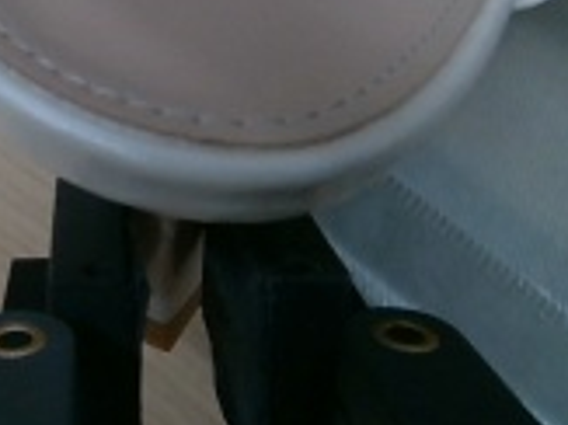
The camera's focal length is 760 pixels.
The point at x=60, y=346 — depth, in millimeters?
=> About 67 mm from the camera.
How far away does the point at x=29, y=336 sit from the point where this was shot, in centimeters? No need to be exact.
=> That's 7 cm.
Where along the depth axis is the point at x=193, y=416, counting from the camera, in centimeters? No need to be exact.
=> It's about 15 cm away.
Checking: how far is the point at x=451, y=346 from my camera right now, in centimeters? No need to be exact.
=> The depth is 8 cm.
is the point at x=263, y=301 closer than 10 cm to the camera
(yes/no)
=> yes
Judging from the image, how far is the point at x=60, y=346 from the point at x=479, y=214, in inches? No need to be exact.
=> Roughly 5 in.
